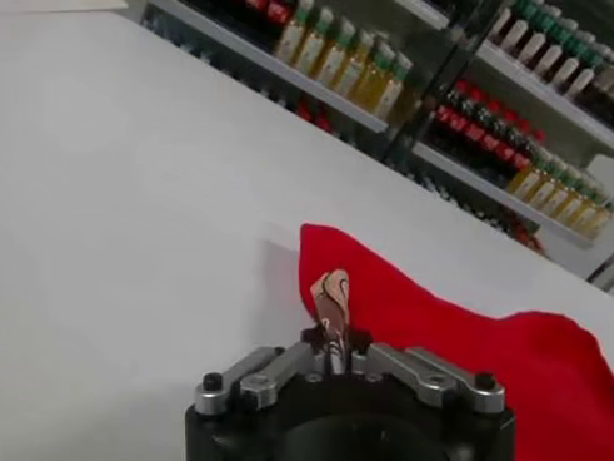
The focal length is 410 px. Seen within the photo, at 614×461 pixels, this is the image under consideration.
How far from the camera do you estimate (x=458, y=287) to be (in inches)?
16.02

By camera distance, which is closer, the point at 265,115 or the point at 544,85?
the point at 265,115

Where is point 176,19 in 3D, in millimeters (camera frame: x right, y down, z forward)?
(-463, -749, 1475)

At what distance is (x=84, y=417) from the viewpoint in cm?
14.6

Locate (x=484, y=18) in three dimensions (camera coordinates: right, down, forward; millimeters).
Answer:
(499, -595, 1156)

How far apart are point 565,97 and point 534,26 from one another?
262 mm

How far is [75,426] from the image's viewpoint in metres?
0.142

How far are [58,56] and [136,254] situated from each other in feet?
0.797

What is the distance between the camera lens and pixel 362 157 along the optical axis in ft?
1.959

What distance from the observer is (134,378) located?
16.6cm

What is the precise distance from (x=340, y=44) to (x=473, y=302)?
110.1 centimetres

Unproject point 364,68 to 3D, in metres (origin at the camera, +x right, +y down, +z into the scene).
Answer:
(0.184, -0.516, 1.321)

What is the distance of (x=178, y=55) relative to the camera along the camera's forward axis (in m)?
0.530

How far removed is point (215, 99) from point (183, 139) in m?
0.139

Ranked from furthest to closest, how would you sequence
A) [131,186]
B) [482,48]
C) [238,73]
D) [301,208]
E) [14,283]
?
[238,73] → [482,48] → [301,208] → [131,186] → [14,283]

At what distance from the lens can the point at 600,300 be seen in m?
0.661

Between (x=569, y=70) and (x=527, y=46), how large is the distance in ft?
0.559

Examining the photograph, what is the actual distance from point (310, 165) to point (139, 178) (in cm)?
22.6

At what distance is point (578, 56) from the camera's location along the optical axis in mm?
1327

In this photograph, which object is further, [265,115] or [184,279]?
[265,115]

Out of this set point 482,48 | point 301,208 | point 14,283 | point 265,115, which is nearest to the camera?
point 14,283

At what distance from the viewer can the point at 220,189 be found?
0.318 m

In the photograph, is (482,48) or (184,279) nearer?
(184,279)
